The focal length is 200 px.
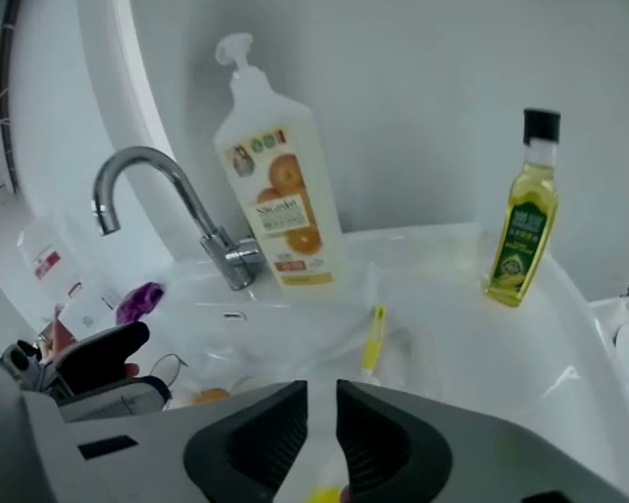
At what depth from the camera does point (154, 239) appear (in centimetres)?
44.6

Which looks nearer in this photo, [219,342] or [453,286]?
[453,286]

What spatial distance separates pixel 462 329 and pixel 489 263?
0.406 ft

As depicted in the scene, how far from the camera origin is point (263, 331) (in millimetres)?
303

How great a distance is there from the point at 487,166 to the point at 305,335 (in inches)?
17.38

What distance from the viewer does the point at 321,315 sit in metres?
0.256

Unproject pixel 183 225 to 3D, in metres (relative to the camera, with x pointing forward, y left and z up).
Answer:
(0.460, 0.330, 0.074)

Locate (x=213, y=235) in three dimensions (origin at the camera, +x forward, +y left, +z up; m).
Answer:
(0.291, 0.154, 0.027)

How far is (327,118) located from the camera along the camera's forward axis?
0.341 metres

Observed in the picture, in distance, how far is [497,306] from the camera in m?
0.175

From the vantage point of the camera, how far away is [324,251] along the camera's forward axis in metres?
0.221

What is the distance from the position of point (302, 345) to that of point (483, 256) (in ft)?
0.999

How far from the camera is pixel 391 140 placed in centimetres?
32.8

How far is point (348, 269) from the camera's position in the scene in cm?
25.2

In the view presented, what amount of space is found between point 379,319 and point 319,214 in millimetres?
143

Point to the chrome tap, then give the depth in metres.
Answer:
[188,195], 0.257 metres

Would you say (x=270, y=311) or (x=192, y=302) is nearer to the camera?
(x=270, y=311)

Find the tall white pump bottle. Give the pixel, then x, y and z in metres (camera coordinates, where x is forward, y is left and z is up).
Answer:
[272, 195], at (0.198, 0.042, 0.057)

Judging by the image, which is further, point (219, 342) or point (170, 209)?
point (170, 209)

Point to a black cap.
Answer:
(542,126)
